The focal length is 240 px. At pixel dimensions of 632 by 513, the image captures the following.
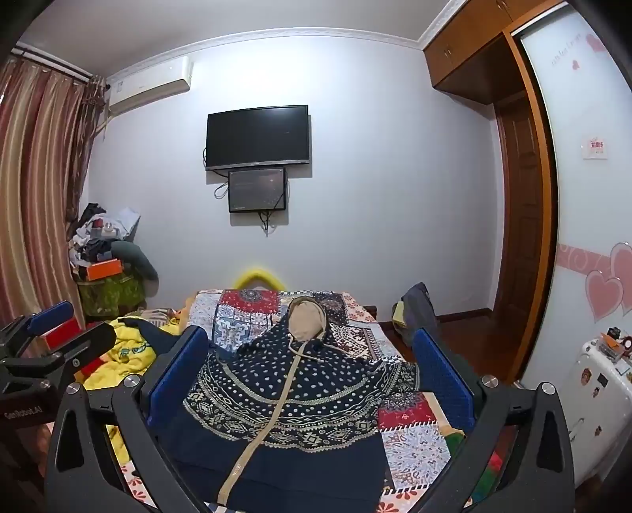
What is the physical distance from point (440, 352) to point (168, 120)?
2.060 m

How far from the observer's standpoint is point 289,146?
145.9cm

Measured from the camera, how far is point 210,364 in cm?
60.9

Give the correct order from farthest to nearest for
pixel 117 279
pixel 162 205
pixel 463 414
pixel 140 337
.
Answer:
1. pixel 162 205
2. pixel 117 279
3. pixel 140 337
4. pixel 463 414

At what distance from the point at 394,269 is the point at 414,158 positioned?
0.857m

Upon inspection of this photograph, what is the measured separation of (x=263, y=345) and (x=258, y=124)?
1.388m

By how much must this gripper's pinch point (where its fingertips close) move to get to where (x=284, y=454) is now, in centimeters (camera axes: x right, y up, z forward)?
(-4.0, -26.6, 16.5)

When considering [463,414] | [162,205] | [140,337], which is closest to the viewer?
[463,414]

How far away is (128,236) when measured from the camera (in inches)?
57.81

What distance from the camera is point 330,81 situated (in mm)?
1416

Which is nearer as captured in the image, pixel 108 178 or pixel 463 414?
pixel 463 414

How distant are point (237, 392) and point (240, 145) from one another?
1459mm

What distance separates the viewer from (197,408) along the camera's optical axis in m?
0.412

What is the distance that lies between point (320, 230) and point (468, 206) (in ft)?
4.134

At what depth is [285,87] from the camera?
1411mm

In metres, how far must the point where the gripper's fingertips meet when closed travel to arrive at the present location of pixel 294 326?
0.672

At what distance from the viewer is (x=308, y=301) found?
34.87 inches

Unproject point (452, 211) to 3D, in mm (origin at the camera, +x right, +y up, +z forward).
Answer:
(1139, 405, 1669)

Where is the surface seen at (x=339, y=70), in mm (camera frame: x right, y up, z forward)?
(223, 1436, 1396)

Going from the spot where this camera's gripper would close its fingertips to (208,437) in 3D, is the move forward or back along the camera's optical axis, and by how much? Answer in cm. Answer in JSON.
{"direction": "forward", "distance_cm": 19.4}

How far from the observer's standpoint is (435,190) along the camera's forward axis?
5.349ft

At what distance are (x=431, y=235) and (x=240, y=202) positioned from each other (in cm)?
140.7

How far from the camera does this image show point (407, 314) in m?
1.608

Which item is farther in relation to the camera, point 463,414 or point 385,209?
point 385,209

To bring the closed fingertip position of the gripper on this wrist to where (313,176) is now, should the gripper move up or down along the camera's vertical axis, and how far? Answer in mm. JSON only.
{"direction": "up", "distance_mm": 615}

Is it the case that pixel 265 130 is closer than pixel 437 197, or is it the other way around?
pixel 265 130

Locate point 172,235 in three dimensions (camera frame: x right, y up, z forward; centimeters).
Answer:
(-101.1, 19.8, 159.1)
